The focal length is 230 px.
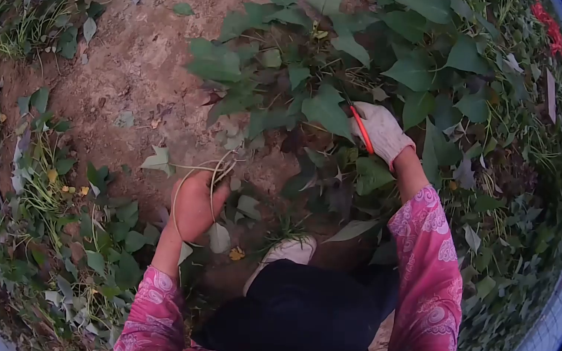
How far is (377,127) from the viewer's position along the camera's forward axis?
0.325m

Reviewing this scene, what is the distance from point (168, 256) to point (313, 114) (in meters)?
0.299

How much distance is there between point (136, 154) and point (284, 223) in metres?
0.384

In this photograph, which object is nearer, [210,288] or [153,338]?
[153,338]

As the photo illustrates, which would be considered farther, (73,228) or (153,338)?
(73,228)

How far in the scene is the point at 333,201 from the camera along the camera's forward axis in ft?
1.231

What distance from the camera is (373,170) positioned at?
1.075ft

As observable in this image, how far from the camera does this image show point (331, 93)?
0.334 m

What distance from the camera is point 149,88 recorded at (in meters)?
0.439

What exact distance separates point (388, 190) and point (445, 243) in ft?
0.630

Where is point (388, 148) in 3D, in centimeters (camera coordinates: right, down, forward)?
(16.3, -3.9, 31.3)

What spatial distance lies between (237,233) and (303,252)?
0.544ft

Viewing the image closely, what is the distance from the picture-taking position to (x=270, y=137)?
500 mm

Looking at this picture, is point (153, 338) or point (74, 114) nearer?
point (153, 338)

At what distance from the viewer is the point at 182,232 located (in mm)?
281

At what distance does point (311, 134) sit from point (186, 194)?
285 millimetres

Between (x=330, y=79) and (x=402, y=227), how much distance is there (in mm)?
293

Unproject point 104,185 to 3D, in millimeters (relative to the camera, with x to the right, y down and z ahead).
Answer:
(-372, 22, 377)

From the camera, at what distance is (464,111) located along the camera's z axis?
0.238 meters

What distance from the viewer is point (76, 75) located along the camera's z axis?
0.361 meters

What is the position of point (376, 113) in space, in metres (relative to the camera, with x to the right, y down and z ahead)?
(0.157, -0.099, 0.338)
